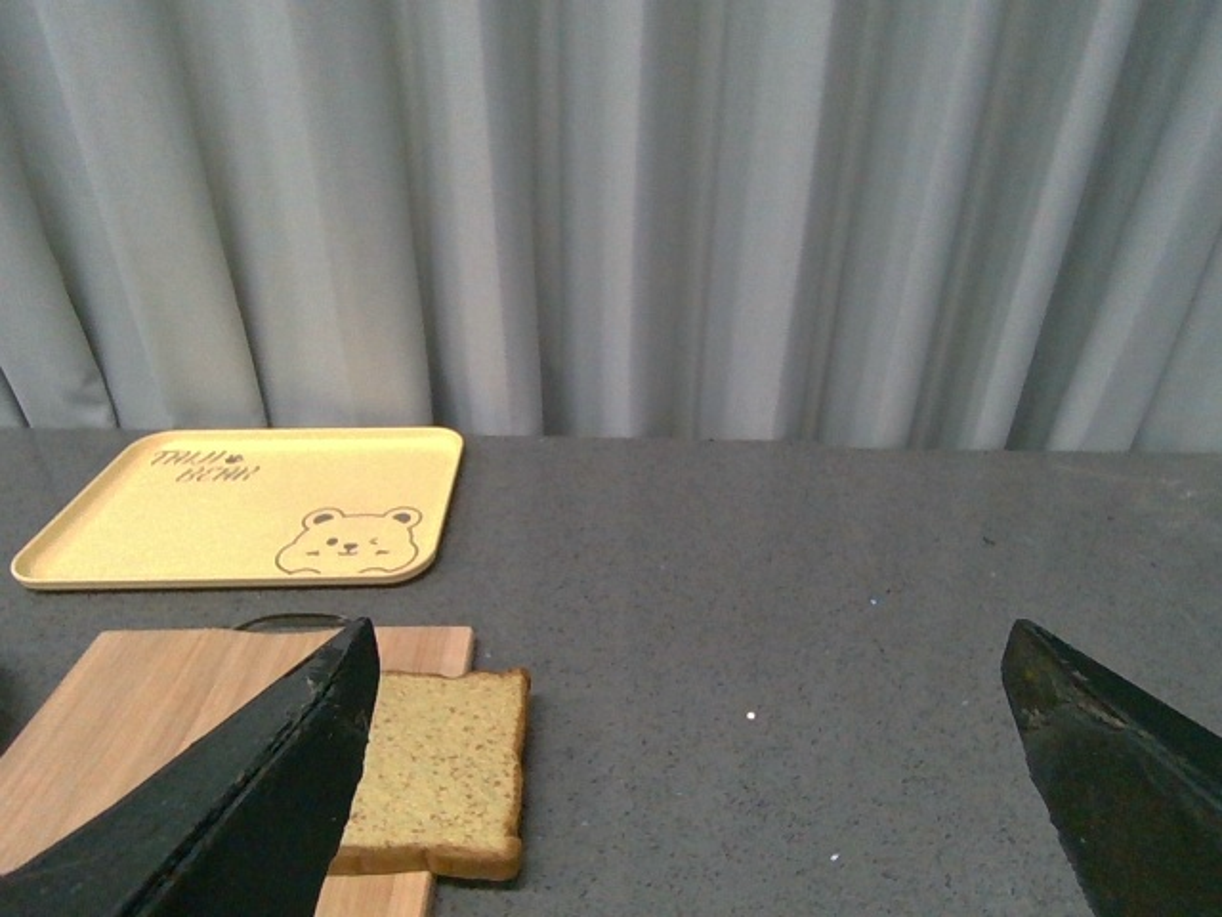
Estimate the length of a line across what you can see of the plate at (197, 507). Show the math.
Real size ≈ 31.3 cm
Edge pixels: (61, 511), (448, 505)
Size in pixels = √((448 - 61)² + (511 - 505)²) = 387 px
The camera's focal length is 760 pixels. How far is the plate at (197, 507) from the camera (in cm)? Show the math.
Depth = focal length · real size / size in pixels = 760 · 31.3 / 387 = 61.5 cm
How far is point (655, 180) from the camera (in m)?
0.656
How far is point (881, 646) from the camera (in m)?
0.503
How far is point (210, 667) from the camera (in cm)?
46.0
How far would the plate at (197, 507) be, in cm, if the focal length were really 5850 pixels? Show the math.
Depth = focal length · real size / size in pixels = 5850 · 31.3 / 387 = 473.1 cm
